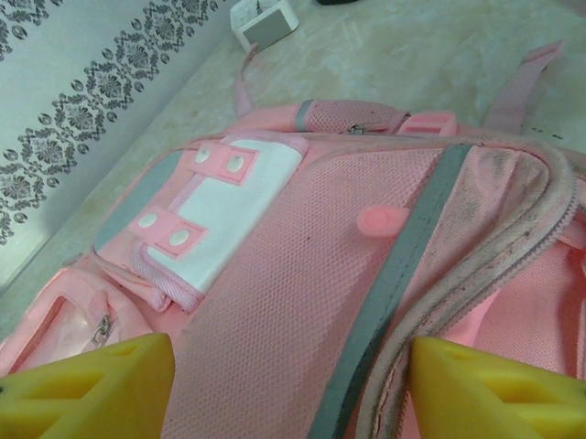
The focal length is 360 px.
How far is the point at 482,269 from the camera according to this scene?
93 mm

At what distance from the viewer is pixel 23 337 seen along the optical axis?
24.9cm

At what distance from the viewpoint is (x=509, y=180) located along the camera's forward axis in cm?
11.3

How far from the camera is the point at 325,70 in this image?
0.405m

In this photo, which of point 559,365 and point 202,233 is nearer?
point 559,365

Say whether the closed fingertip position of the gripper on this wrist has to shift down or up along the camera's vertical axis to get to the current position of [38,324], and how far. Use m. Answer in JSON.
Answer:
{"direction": "down", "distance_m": 0.038}

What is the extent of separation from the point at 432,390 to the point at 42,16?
548 mm

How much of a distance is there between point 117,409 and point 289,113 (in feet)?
0.914

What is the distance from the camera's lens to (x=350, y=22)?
0.435 metres

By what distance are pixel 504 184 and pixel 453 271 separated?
3.9 cm

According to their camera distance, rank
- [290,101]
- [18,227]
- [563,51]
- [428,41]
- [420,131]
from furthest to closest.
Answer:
[18,227], [290,101], [428,41], [563,51], [420,131]

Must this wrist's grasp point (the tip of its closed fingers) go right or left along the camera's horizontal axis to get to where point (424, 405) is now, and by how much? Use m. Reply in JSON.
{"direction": "right", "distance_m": 0.032}

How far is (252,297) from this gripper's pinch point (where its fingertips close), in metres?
0.055

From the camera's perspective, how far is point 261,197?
0.657 ft

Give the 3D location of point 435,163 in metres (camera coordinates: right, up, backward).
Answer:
(0.058, 0.023, -0.140)

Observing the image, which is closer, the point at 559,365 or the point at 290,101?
the point at 559,365

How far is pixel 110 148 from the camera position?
0.516 m

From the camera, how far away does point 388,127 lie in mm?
254

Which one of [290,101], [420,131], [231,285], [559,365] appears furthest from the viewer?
[290,101]

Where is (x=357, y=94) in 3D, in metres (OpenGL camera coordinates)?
(0.070, 0.128, -0.358)

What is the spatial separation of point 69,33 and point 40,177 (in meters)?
0.186

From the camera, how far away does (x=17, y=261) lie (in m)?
0.474

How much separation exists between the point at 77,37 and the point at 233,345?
1.599ft

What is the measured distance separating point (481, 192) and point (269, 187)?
11.3 cm

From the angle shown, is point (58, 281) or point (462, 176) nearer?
point (462, 176)

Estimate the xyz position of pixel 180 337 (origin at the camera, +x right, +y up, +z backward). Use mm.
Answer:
(-45, -49, -154)

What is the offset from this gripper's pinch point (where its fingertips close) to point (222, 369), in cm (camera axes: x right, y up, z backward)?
(-2.4, -2.0, -3.9)
